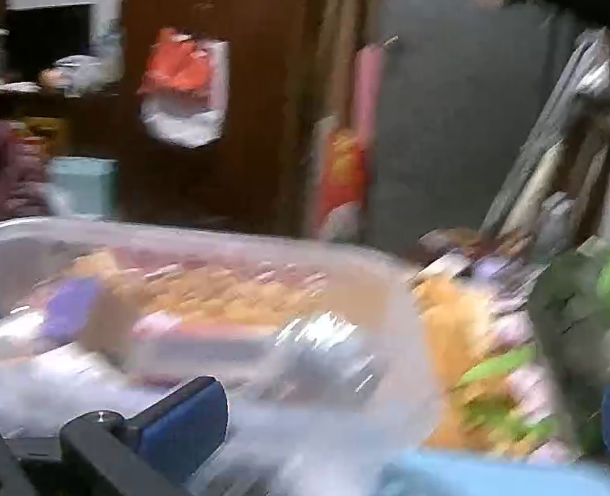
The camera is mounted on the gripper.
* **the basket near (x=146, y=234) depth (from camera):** 384 mm
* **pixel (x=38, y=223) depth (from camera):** 386 mm
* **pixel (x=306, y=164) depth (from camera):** 2549 mm
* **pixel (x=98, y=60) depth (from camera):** 2587 mm
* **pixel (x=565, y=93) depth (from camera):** 1645 mm
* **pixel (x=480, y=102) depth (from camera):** 2481 mm
